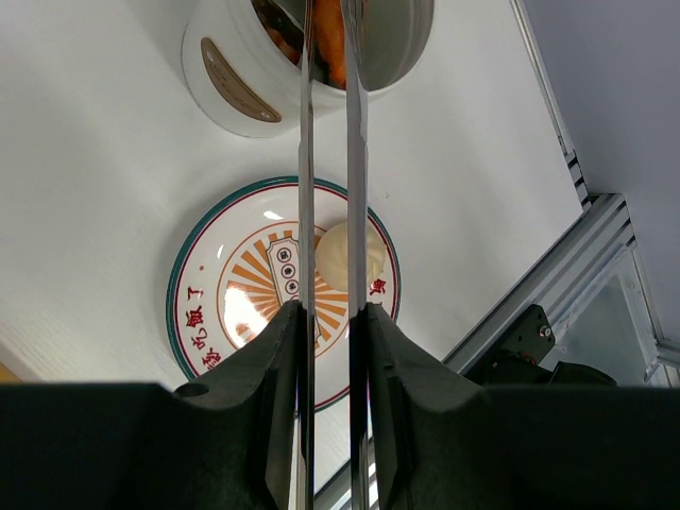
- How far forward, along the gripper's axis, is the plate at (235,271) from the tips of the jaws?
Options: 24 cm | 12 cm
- 12 cm
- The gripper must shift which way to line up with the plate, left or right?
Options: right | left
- left
